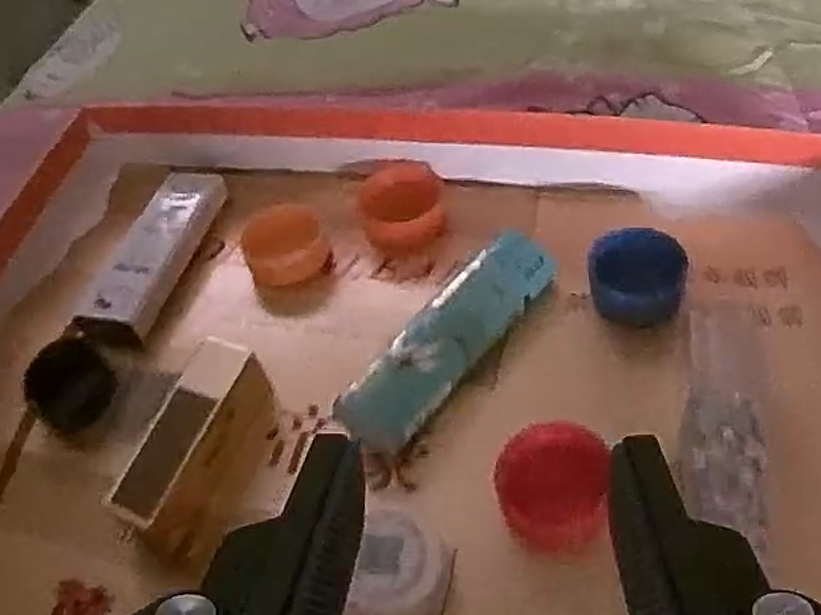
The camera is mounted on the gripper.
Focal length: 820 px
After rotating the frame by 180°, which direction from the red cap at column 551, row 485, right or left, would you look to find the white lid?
right
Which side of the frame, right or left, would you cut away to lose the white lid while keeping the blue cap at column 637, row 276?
left
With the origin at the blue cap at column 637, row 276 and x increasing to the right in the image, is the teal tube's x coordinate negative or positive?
negative
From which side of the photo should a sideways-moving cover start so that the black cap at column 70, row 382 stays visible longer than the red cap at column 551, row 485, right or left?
right
